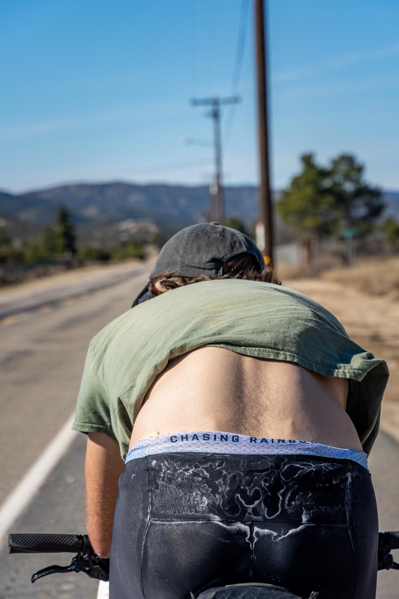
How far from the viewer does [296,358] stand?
167 centimetres

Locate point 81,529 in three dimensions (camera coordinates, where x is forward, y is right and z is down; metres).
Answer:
(4.23, -0.77, 1.50)

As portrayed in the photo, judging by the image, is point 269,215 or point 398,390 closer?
point 398,390

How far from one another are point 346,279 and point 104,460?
98.2 ft

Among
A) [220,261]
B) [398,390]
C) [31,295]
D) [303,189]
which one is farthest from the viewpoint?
[303,189]

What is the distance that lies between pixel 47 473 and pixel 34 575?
12.1 feet

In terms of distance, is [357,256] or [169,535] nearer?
[169,535]

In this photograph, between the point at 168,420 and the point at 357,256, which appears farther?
the point at 357,256

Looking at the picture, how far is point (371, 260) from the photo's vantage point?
139 ft

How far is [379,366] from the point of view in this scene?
1.92 meters

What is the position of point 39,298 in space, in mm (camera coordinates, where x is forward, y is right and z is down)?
(30688, -7566, -59)

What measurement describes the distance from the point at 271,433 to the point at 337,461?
165mm

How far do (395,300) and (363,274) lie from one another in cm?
588

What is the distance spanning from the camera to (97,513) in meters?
2.03

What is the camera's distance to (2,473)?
5.42m

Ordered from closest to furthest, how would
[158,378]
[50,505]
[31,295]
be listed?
[158,378], [50,505], [31,295]

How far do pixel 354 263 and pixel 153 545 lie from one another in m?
41.2

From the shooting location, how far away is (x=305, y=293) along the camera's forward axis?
26.5 meters

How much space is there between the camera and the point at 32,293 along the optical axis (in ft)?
118

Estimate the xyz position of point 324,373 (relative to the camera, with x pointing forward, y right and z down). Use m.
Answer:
(1.70, 0.33, 0.19)

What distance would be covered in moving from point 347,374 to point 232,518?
0.55 meters

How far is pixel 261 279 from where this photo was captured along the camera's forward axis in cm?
223

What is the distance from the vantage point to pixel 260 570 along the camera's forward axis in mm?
1378
